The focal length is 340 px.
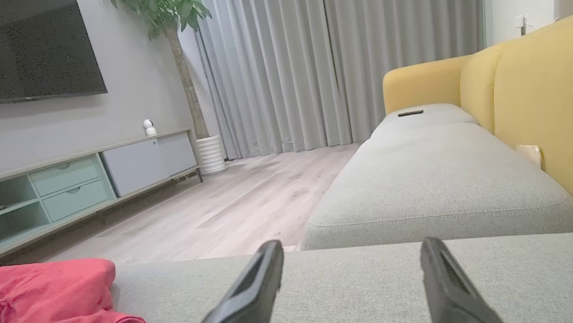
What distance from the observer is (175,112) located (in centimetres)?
380.8

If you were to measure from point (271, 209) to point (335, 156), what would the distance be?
143.0 centimetres

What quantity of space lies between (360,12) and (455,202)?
345.4 centimetres

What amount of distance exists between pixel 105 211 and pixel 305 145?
2.155 meters

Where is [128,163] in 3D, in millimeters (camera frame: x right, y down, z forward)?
(-1106, 31, 2656)

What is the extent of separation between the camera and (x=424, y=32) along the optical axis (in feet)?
11.458

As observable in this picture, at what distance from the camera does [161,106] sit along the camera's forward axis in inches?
143.98

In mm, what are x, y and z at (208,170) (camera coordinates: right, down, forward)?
(-779, 107, 3705)

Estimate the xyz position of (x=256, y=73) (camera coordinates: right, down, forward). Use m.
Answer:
(-0.315, -0.969, 4.188)

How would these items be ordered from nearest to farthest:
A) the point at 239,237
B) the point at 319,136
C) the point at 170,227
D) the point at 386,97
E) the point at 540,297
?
the point at 540,297
the point at 239,237
the point at 170,227
the point at 386,97
the point at 319,136

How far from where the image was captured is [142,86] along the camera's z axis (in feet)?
11.397

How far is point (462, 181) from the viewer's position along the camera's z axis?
2.225ft

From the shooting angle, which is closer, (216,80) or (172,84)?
(172,84)

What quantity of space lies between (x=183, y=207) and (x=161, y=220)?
9.66 inches

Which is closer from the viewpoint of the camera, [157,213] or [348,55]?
[157,213]

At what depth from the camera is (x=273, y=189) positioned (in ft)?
8.282

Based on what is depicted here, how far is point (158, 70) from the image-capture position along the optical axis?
3698 millimetres

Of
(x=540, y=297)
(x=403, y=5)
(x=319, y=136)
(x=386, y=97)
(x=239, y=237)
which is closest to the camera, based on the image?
(x=540, y=297)

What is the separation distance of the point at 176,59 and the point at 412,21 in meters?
2.347

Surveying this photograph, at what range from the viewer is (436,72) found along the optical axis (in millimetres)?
2675

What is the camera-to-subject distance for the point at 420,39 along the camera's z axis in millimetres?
3518

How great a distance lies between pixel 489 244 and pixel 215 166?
3.472m
